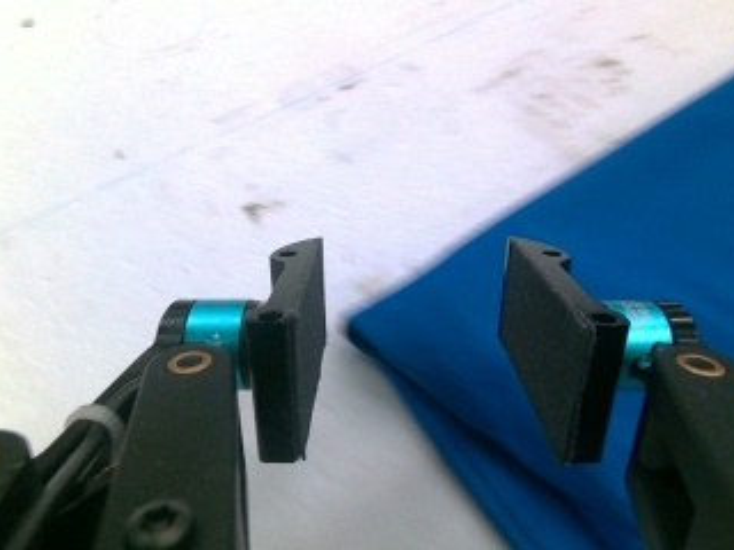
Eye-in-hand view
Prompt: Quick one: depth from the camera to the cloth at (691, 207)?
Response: ~7.3 inches

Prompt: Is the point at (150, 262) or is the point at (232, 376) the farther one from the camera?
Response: the point at (150, 262)

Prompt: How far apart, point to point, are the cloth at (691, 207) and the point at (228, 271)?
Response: ~6.7 inches

